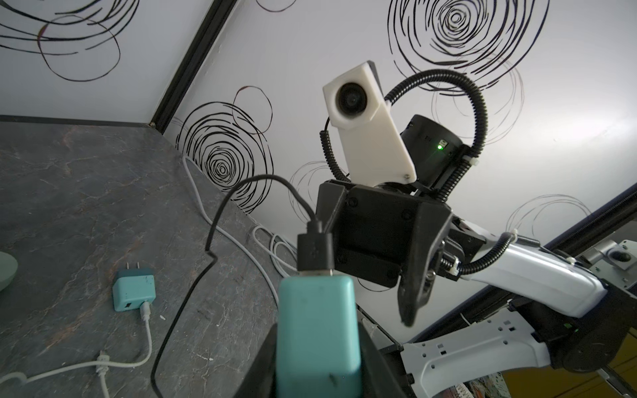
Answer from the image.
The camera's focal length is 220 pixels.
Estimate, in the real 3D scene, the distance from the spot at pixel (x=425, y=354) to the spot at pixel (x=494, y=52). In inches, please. ~23 in
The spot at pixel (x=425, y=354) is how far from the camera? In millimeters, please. It's roughly 360 mm from the lens.
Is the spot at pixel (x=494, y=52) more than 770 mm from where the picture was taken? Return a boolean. False
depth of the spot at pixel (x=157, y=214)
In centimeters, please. It's about 43 cm away.
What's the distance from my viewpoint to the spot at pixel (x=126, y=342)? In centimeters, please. I'd estimate 28 cm.
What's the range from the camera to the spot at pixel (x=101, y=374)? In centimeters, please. I'd say 24 cm.
